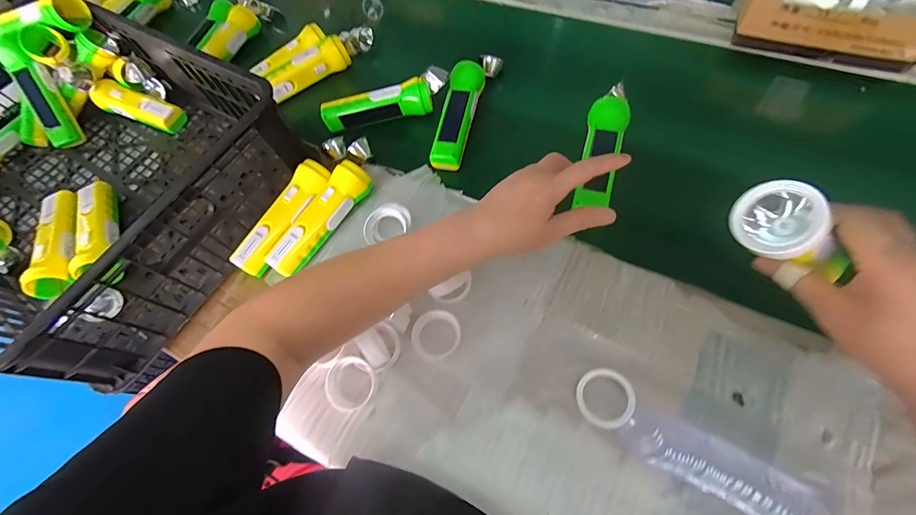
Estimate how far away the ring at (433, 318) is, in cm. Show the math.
Edges: (435, 309), (435, 360)
Real size ≈ 5.7 cm
Size in the image = 360 − 309 = 51 px
Focal length ≈ 390 px
Depth = focal length × real size ÷ size in the image = 390 × 5.7 ÷ 51 = 43.6 cm
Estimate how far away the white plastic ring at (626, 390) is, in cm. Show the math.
Edges: (605, 368), (605, 430)
Real size ≈ 6.2 cm
Size in the image = 430 − 368 = 62 px
Depth = focal length × real size ÷ size in the image = 390 × 6.2 ÷ 62 = 39.0 cm
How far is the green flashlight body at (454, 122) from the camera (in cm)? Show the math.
Edges: (472, 60), (444, 171)
Real size ≈ 16.2 cm
Size in the image = √((472 − 444)² + (171 − 60)²) = 114 px
Depth = focal length × real size ÷ size in the image = 390 × 16.2 ÷ 114 = 55.4 cm
